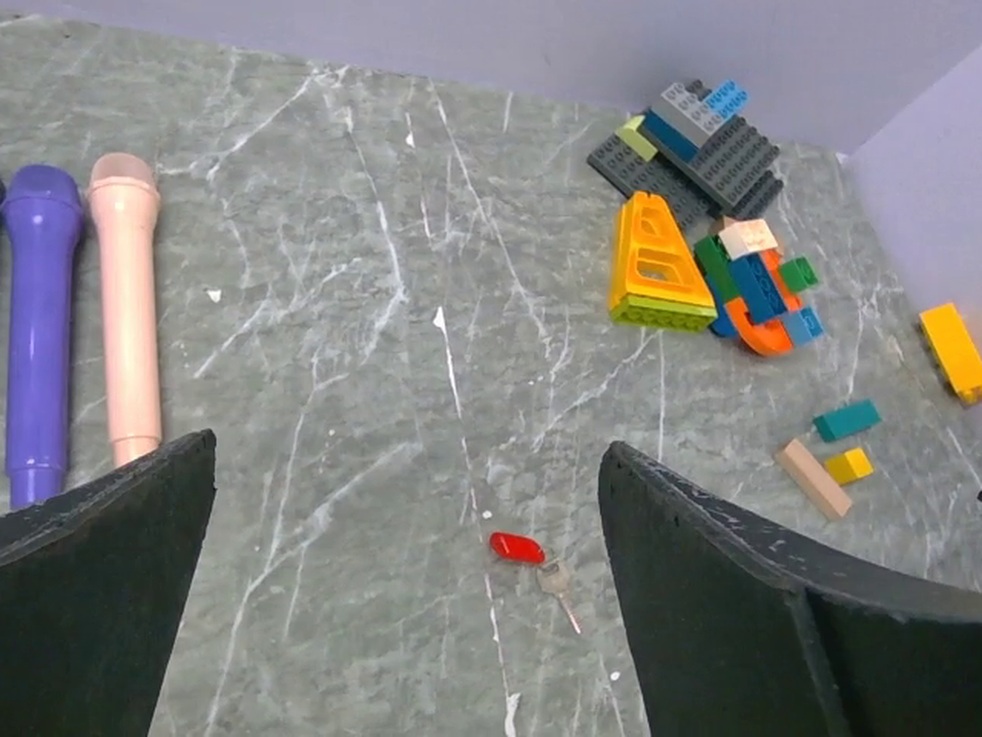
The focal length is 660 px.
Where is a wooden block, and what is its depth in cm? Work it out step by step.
Location: (798, 461)
Edges: (784, 447), (844, 514)
Apparent size = √((844 − 784)² + (514 − 447)²) = 90 px
Physical size ≈ 7.7 cm
Depth = focal length × physical size / apparent size = 660 × 7.7 / 90 = 56.5 cm
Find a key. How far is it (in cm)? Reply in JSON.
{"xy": [554, 575], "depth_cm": 48.3}
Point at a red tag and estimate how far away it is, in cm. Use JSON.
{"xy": [517, 548], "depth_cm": 46.7}
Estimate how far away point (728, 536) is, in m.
0.09
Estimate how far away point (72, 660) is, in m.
0.09
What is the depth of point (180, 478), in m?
0.13
